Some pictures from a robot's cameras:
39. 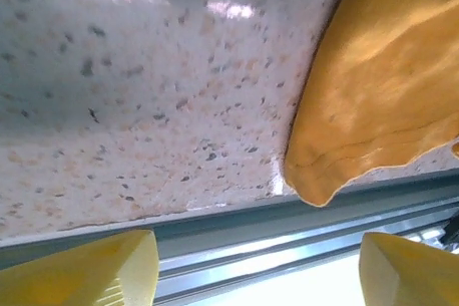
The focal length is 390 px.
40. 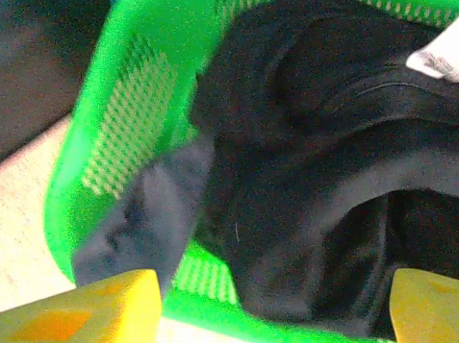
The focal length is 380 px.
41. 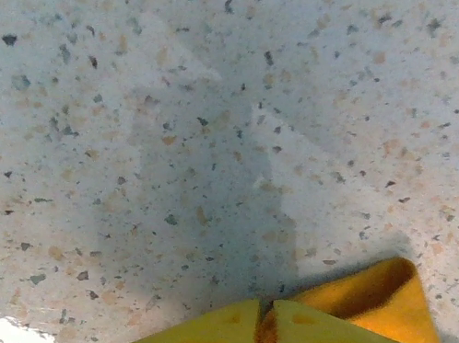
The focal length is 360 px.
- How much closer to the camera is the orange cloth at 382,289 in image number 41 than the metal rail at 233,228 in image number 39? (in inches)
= 3.7
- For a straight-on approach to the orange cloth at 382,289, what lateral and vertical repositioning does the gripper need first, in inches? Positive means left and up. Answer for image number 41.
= (-1.3, 0.0)
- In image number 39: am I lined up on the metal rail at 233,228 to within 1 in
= No
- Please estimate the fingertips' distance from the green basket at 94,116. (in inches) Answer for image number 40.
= 9.3
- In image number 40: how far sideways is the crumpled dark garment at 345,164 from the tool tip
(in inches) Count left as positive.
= -1.5
